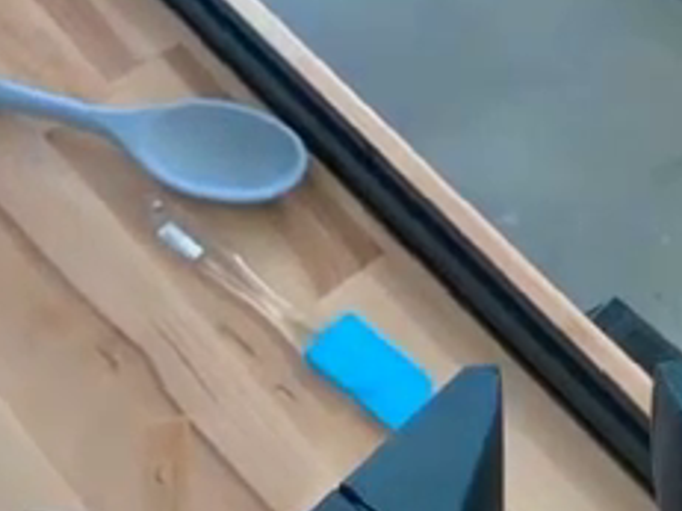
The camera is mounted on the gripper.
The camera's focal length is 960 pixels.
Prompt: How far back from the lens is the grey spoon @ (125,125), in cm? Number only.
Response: 49.8

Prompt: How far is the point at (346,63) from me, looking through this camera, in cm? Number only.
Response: 161.1

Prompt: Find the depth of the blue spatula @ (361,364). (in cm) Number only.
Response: 44.5

